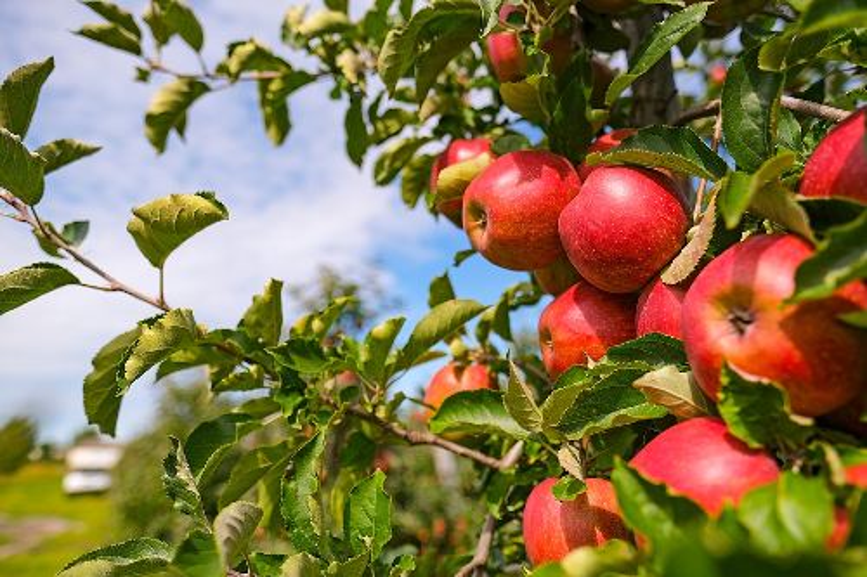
The estimate for the length of the apple located at 704,463 is 6.7 cm.
Along the camera's viewing axis, the apple located at 704,463 is 51.7 cm out.
The distance between the lens and the thin twig located at 784,103 is 69.3 cm.
